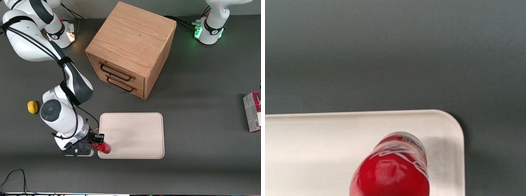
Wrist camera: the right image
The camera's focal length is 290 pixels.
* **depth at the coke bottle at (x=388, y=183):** 6 inches.
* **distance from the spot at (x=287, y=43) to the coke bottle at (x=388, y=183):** 12 inches.
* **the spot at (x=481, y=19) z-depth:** 13 inches.
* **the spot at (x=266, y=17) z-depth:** 16 inches.
